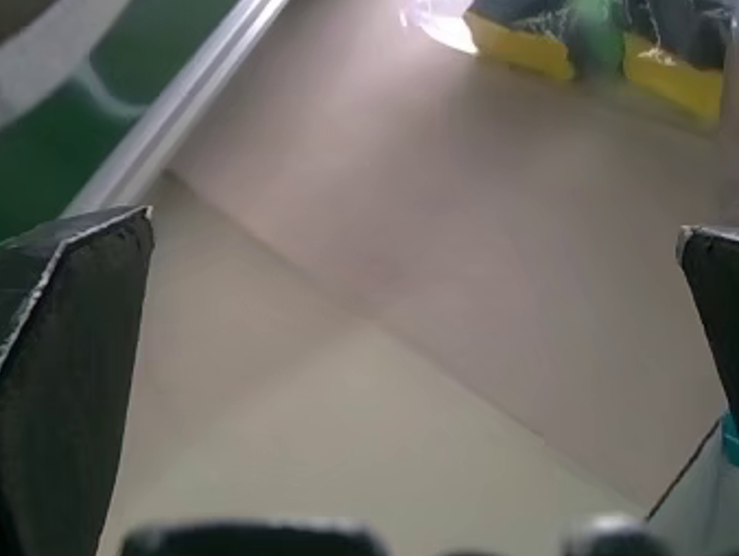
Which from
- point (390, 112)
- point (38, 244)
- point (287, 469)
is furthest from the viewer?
point (390, 112)

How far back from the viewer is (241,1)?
40.8 cm

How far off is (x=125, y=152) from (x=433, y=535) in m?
0.192

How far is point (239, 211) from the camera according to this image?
1.320ft

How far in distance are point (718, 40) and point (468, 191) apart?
12.0 cm

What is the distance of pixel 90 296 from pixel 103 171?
278mm

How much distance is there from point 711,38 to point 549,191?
0.090 metres

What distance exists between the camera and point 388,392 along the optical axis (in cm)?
31.5

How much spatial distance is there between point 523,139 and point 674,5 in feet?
0.294

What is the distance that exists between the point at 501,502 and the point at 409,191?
0.159 meters

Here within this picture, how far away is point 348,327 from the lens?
0.340m

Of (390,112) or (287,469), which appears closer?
(287,469)

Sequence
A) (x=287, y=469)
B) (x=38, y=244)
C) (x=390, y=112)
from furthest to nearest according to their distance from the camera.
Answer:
(x=390, y=112)
(x=287, y=469)
(x=38, y=244)

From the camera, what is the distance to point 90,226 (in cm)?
8.7

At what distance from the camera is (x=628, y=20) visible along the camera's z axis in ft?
1.192

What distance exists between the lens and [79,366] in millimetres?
75

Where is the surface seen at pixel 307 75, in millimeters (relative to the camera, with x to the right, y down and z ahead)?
(-33, -111, 468)

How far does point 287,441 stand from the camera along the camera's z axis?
0.308 m

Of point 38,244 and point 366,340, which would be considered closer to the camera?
point 38,244

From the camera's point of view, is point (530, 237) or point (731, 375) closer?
point (731, 375)

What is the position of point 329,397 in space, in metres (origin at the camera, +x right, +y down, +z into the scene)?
(-0.014, 0.043, 0.318)

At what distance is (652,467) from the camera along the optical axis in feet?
0.904

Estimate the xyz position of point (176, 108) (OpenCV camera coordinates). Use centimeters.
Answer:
(-8.2, -7.3, 36.5)
